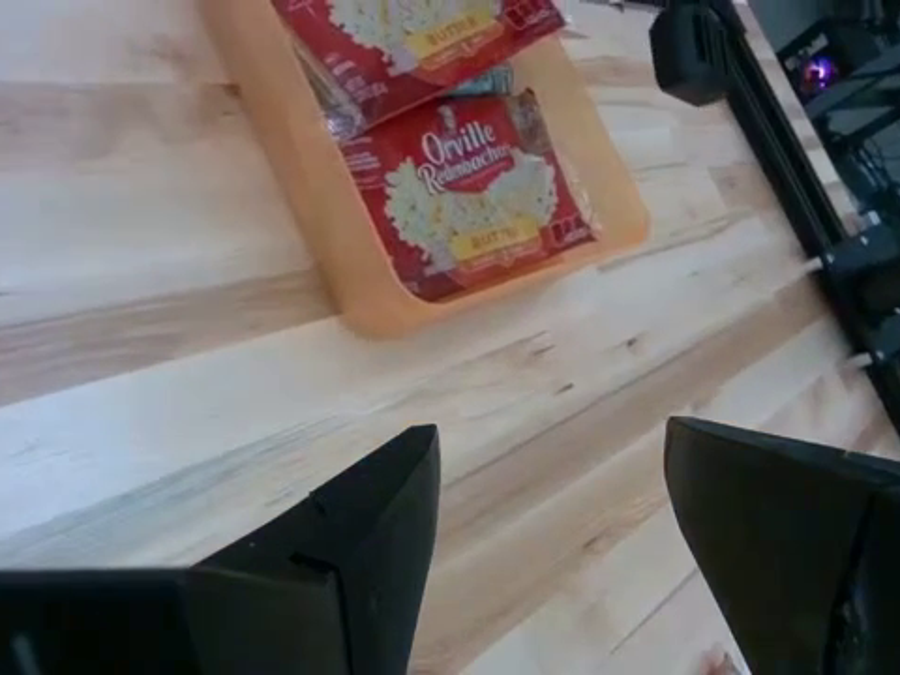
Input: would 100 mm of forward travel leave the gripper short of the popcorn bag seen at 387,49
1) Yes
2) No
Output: 1
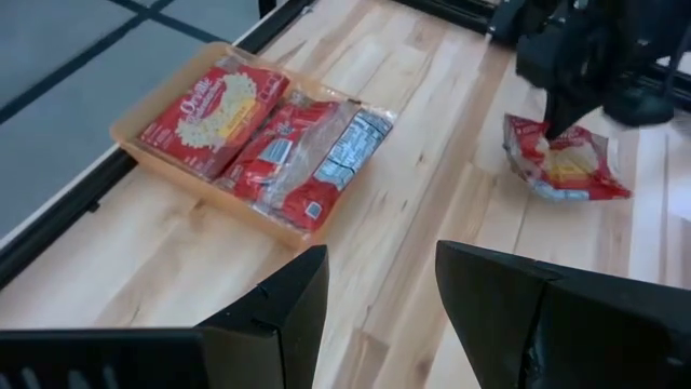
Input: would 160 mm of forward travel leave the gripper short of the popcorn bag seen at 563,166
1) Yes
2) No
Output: 1
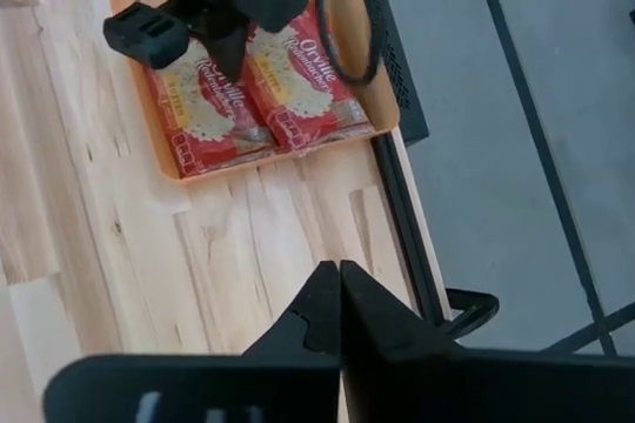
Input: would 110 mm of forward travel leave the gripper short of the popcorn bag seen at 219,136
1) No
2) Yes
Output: 2
